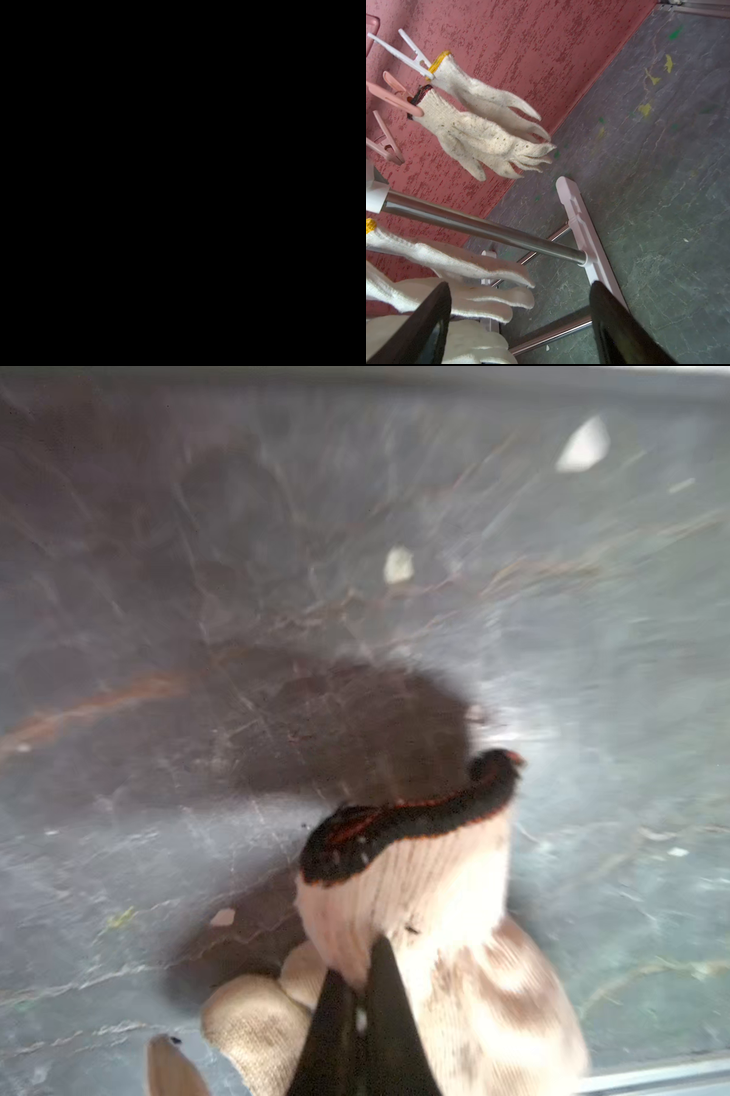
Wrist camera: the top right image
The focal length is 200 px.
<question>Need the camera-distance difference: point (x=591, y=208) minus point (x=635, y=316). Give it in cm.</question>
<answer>Point (x=591, y=208) sits 12.4 cm further back.</answer>
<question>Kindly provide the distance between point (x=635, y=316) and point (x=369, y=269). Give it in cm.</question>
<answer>Somewhere around 36.2 cm.</answer>
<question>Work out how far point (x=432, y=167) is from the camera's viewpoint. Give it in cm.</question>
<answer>64.3 cm or so.</answer>
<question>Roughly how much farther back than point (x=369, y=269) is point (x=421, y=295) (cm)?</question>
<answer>by 2.6 cm</answer>
